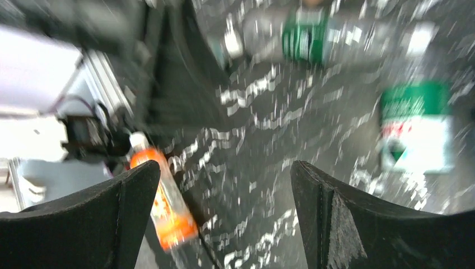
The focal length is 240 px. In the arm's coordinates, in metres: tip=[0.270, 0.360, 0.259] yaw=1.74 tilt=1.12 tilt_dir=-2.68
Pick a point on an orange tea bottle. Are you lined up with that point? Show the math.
Orange tea bottle: pixel (172, 218)
Spot straight below the gripper: (310, 171)
Error right in the picture: about -0.215 m
Error up in the picture: about -0.073 m
Picture right, in the arm's axes = (cos(yaw), sin(yaw)) = (cos(1.74), sin(1.74)) = (-0.168, 0.986)
Picture up, in the arm's axes = (-sin(yaw), cos(yaw)) = (-0.986, -0.168)
Move = error right * picture right + error up * picture up = -0.215 * (-0.168, 0.986) + (-0.073) * (-0.986, -0.168) = (0.108, -0.200) m
Target = tip + move = (0.270, 0.360) + (0.108, -0.200) = (0.378, 0.160) m
Length of the move = sqrt(0.108^2 + (-0.200)^2) = 0.227 m
Lined up (within 0.02 m)? 0.227 >= 0.02, so no
